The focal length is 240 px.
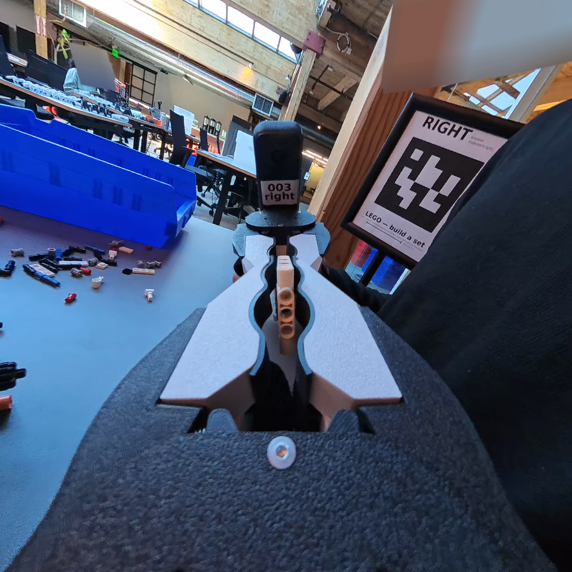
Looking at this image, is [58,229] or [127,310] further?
[58,229]

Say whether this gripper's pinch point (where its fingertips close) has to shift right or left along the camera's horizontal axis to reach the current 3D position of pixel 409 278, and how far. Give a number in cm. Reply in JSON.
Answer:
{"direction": "right", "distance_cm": 15.1}

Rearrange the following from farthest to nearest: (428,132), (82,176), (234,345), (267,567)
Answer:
(428,132), (82,176), (234,345), (267,567)

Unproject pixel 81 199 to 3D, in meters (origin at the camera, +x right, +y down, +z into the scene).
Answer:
(-0.276, -0.116, 0.324)

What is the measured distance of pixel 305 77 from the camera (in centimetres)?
409.6

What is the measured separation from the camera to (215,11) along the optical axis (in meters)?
4.867

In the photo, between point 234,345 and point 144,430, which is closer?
point 144,430

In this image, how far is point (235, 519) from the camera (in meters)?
0.041

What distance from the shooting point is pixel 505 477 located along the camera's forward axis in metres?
0.154

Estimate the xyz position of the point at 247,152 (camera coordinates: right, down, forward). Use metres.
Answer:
(-0.592, -2.039, 3.654)

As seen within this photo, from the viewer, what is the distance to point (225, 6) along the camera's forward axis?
15.361ft

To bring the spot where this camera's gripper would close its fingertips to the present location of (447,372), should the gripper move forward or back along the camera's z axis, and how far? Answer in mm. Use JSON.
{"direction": "forward", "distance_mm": 57}

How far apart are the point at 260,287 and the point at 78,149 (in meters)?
0.567

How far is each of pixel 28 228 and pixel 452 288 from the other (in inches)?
19.13

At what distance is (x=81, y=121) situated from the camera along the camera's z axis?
2494 millimetres

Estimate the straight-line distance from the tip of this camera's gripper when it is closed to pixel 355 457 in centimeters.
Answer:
11.6

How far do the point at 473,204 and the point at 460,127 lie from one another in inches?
13.53

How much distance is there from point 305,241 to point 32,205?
1.236 ft

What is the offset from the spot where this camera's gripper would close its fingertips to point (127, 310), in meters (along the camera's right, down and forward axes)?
(-0.160, 0.039, 0.089)

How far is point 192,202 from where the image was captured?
0.490 metres

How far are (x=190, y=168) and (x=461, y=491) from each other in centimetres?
345.1

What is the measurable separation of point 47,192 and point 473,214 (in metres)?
0.508

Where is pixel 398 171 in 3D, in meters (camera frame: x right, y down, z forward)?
(0.256, -0.261, 0.546)

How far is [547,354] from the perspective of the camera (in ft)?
0.500

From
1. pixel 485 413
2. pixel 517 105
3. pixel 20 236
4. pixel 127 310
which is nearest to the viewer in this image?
pixel 485 413

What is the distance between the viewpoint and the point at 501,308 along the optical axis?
183 millimetres

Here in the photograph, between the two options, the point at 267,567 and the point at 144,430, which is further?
the point at 144,430
